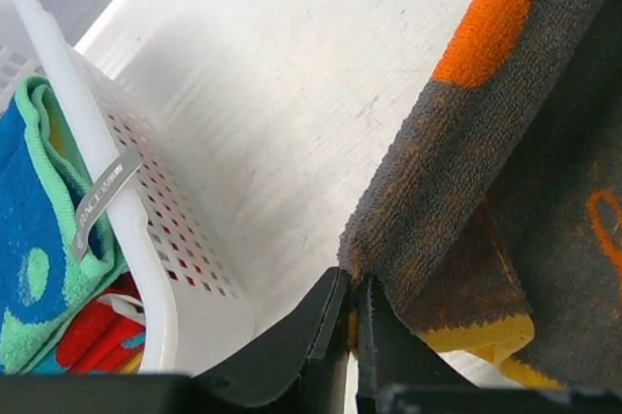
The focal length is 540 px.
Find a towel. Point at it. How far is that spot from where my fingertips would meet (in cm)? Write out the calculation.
Where the fingertips would meet: pixel (353, 285), depth ≈ 14.9 cm
Towel: pixel (14, 284), depth ≈ 26.2 cm
Ahead = object depth - fingertip depth = 26.2 - 14.9 = 11.3 cm
Right of the fingertips ≈ -17.2 cm
Down from the fingertips ≈ 1.3 cm
Distance = sqrt(ahead^2 + right^2 + down^2) = sqrt(11.3^2 + (-17.2)^2 + 1.3^2) = 20.6 cm
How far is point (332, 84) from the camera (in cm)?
30.2
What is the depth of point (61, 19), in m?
0.441
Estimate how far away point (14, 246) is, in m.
0.266
